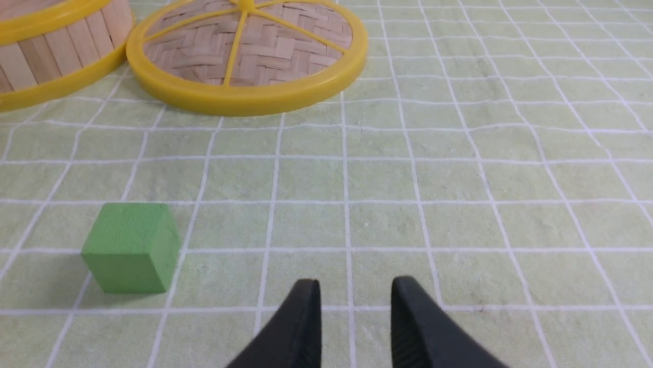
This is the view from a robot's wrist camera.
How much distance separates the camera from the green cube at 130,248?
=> 227 mm
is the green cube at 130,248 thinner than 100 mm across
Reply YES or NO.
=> YES
